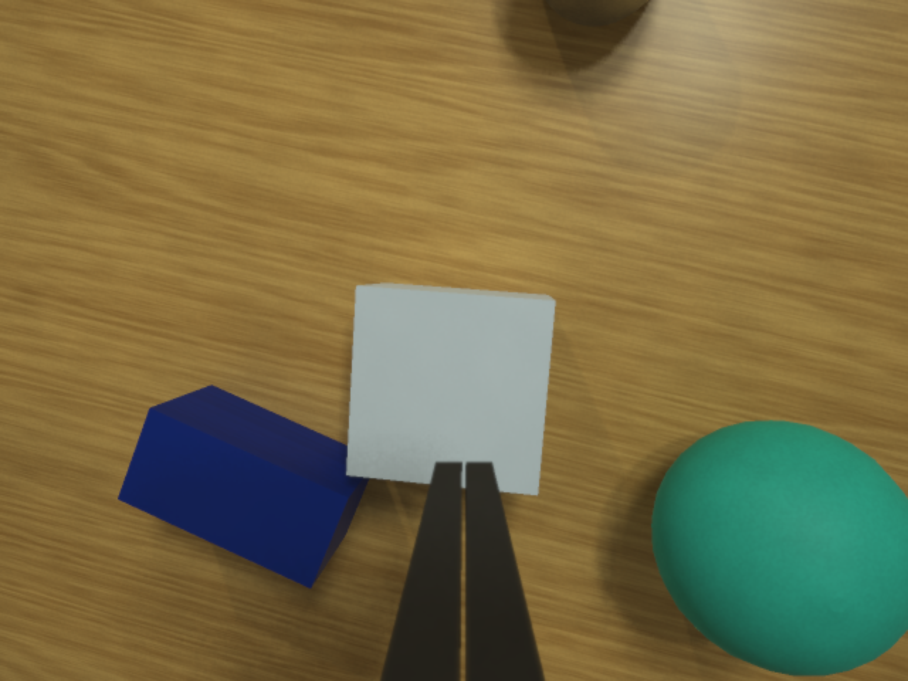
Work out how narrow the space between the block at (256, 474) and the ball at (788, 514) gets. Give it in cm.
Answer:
8
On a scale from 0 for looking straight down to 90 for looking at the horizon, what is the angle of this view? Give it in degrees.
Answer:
9
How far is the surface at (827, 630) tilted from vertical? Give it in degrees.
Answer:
80
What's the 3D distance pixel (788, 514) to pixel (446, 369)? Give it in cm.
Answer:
8
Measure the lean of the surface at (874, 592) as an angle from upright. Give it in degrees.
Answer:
77
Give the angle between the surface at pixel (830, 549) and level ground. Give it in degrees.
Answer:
23
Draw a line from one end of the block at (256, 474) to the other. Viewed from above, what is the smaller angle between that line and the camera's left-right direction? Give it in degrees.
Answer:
23
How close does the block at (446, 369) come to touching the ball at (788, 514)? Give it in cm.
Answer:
3
